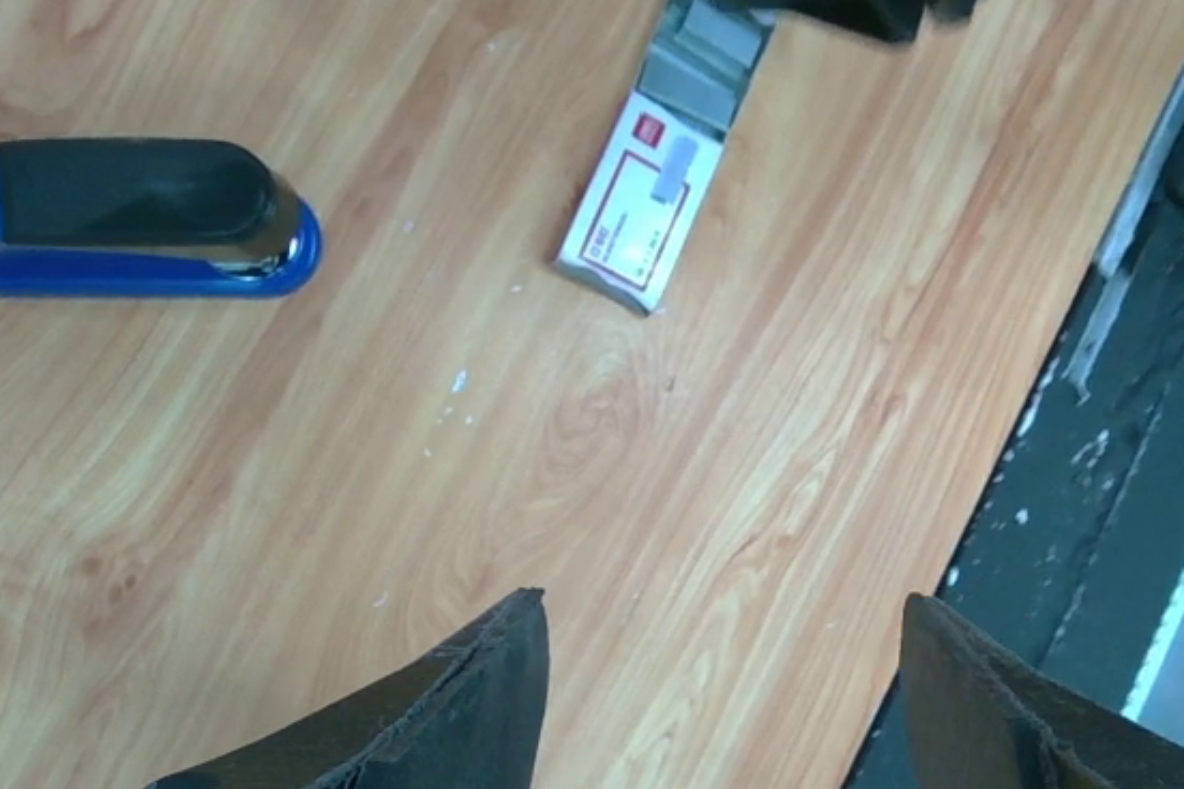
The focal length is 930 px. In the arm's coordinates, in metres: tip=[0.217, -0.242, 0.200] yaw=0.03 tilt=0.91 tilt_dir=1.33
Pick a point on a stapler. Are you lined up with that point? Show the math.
Stapler: at (39, 213)
Going straight down, the gripper lands at: (546, 537)
Offset right in the picture ≈ -0.135 m
Offset up in the picture ≈ 0.086 m
Picture right, in the arm's axes = (cos(yaw), sin(yaw)) = (cos(0.03), sin(0.03)) = (1.000, 0.030)
Picture up, in the arm's axes = (-sin(yaw), cos(yaw)) = (-0.030, 1.000)
Move = offset right · picture right + offset up · picture up = -0.135 · (1.000, 0.030) + 0.086 · (-0.030, 1.000) = (-0.138, 0.082) m
Target = tip + move = (0.217, -0.242) + (-0.138, 0.082) = (0.079, -0.160) m
Distance to move = √((-0.138)² + 0.082²) = 0.161 m
Lined up (within 0.02 m)? 0.161 ≥ 0.02, so no
